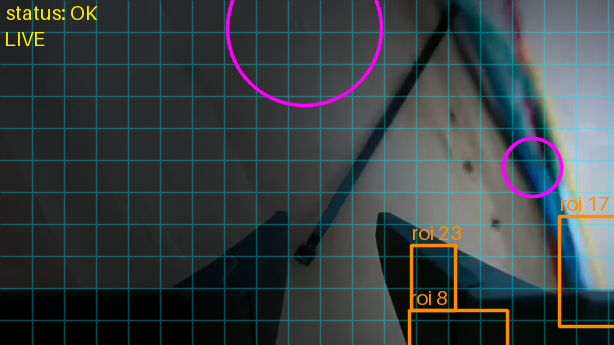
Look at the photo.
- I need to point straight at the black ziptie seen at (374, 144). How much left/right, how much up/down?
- Move 1.7cm to the right and 2.1cm up.
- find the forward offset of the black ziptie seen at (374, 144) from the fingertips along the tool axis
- About 3.1cm along the axis.
